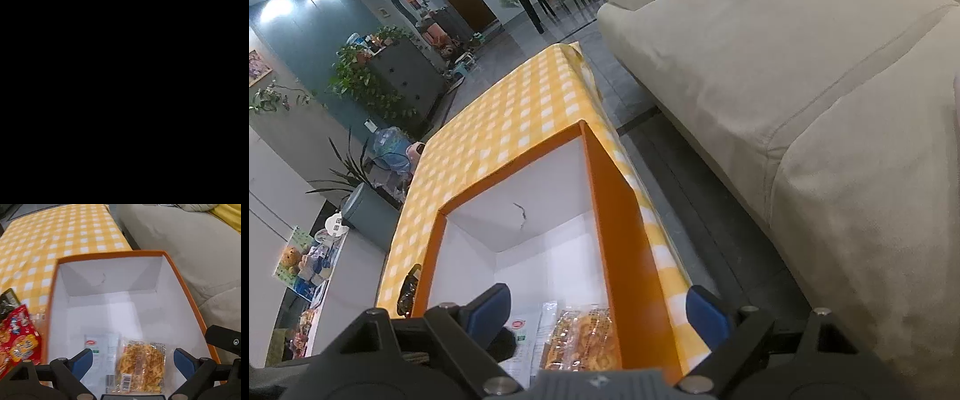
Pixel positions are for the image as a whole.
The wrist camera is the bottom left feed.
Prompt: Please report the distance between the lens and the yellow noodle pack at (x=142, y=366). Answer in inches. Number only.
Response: 9.6

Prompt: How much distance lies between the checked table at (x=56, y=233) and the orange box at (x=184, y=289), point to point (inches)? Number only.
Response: 21.7

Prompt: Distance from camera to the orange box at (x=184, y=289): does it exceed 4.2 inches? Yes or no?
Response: Yes.

